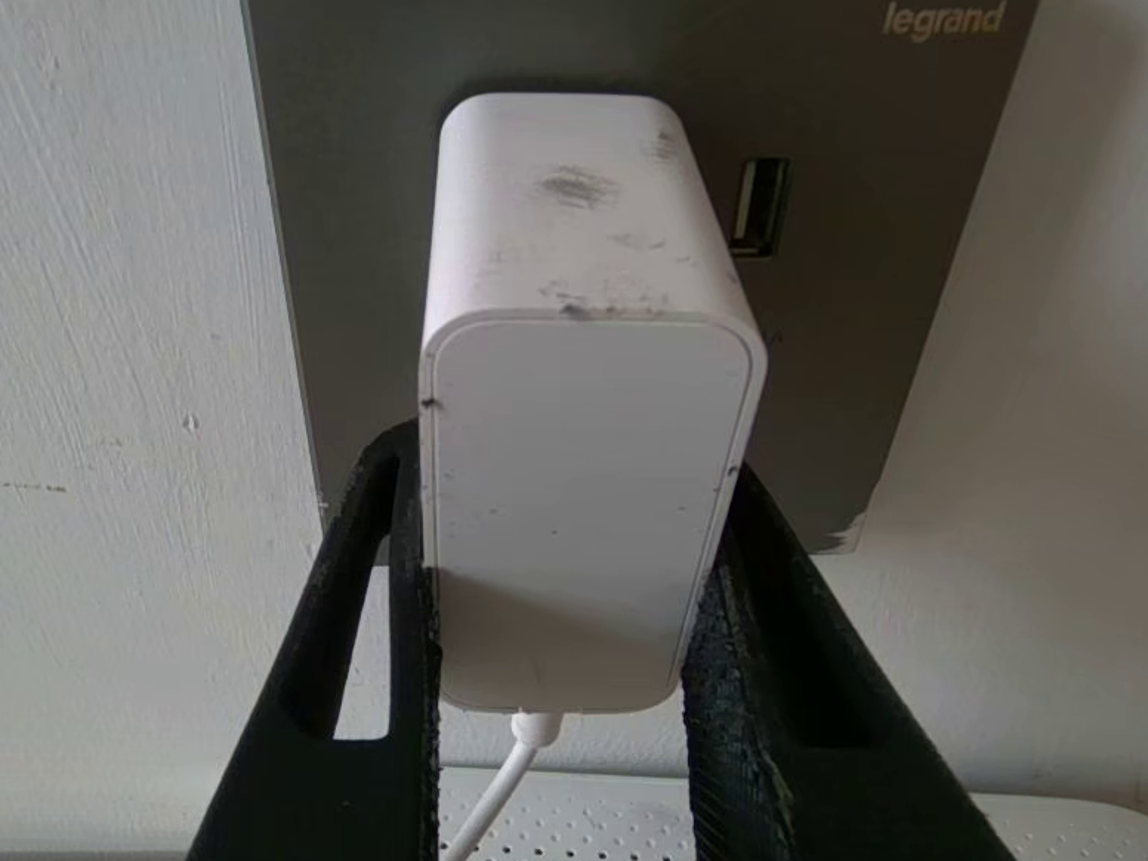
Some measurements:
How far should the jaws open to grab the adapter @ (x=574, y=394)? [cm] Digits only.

3.1

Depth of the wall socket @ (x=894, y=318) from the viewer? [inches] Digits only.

5.4

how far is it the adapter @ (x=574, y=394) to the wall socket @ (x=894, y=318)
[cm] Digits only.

7.6

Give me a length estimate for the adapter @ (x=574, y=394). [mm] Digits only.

74

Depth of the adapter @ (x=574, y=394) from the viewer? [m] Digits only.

0.087

